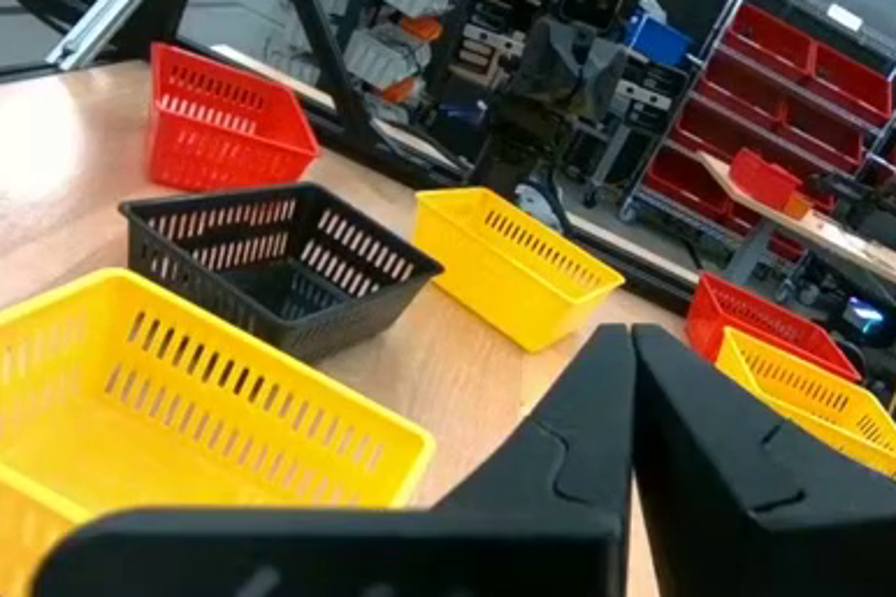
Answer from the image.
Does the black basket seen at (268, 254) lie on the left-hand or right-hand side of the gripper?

Left.

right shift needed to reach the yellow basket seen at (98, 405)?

No.

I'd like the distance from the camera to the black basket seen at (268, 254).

466 mm.

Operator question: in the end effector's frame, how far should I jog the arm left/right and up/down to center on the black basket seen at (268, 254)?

Left: 190 mm; down: 126 mm.

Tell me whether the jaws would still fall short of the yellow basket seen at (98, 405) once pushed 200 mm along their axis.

No.

